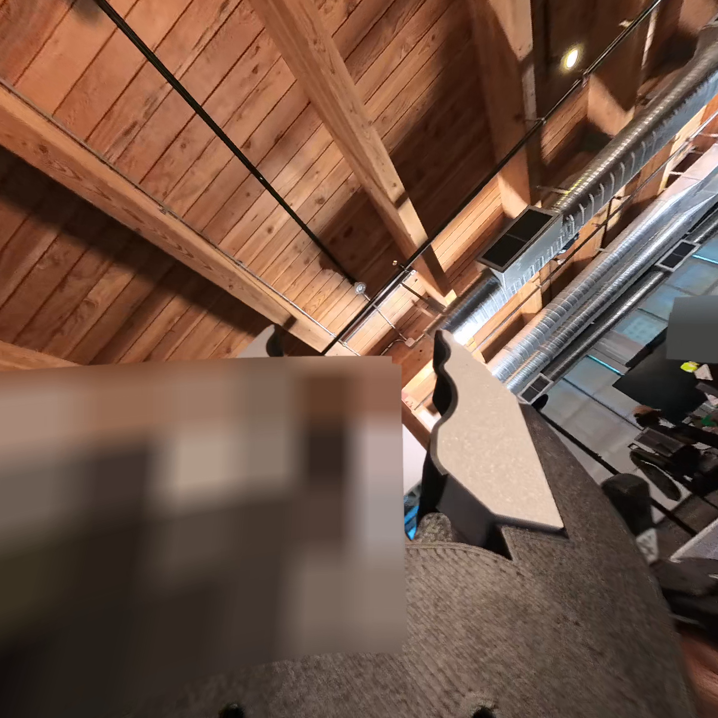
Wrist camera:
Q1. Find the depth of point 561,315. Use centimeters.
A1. Close to 468.7 centimeters.

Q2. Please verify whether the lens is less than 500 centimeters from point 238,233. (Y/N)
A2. Y

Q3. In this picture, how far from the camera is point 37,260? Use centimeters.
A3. Close to 173.2 centimeters.

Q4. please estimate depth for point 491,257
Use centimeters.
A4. About 273.4 centimeters from the camera.

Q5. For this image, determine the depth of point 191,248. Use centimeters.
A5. Estimated at 182.2 centimeters.

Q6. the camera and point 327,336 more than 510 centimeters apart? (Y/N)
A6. N

